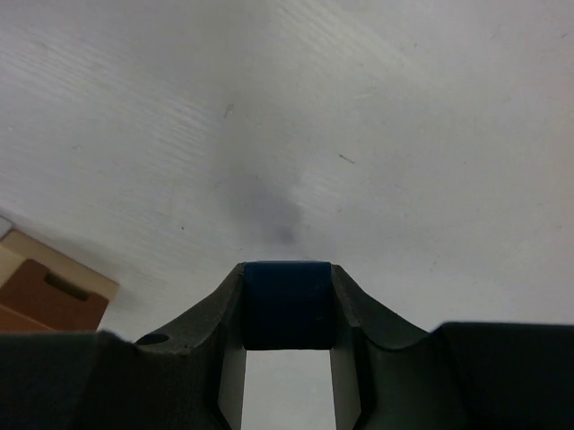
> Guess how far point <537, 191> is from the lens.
201 mm
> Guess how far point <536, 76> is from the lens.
167 mm
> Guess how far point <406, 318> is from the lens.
243 mm
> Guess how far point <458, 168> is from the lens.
187 mm
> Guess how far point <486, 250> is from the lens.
220 mm
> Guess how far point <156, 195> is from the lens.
176 mm
